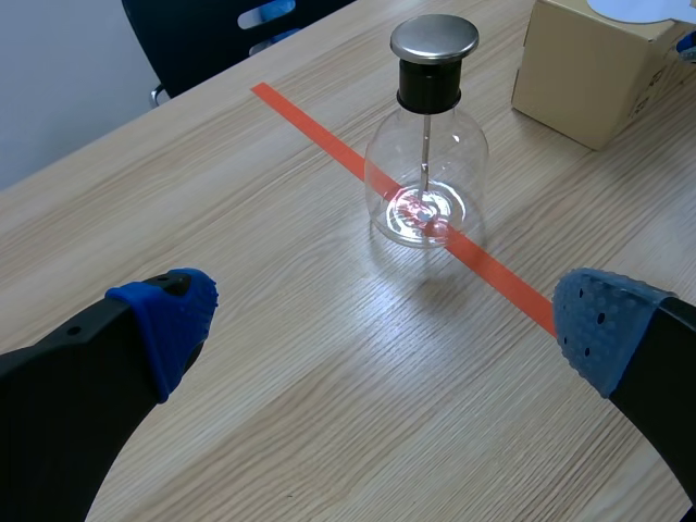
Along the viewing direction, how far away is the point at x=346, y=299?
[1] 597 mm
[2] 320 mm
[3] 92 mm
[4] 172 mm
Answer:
2
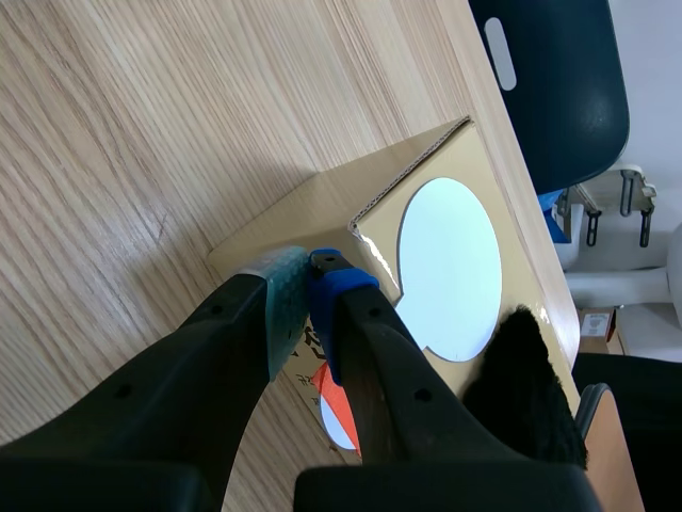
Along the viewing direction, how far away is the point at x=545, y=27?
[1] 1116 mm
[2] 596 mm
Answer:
2
